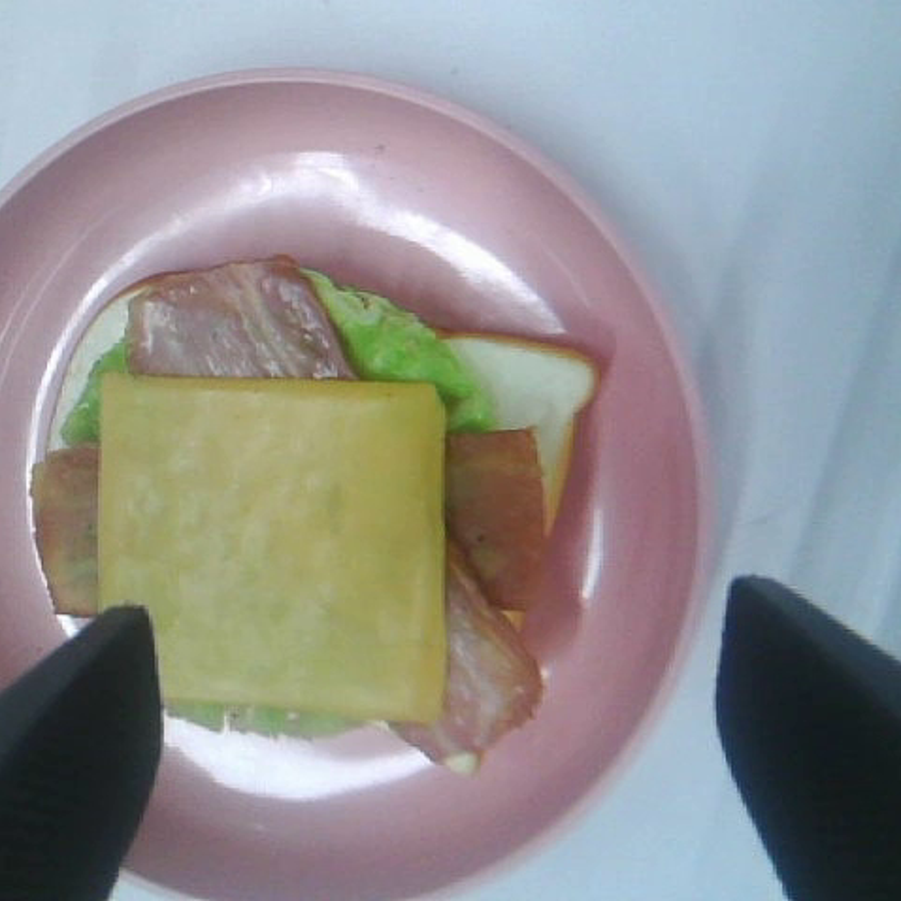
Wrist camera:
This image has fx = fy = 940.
1. If you cut the picture in two and binned the half without the yellow cheese square at (x=272, y=524), which half, right or left, did you bin?
Right
2. If the photo were flipped vertically, which side would the yellow cheese square at (x=272, y=524) be on, right or left?
Left
3. With pixel rows counted downward from the top edge, which has the smaller row number, the bacon strip at (x=234, y=317) or the yellow cheese square at (x=272, y=524)?
The bacon strip
4. From the camera's perspective, if the gripper moves sideways to knock the bacon strip at (x=234, y=317) aside, is the gripper side farthest from the bacon strip at (x=234, y=317) its left or right?
Right
5. If the camera image were accidentally flipped horizontally twice, which side of the gripper would the bacon strip at (x=234, y=317) be on, right or left?
Left
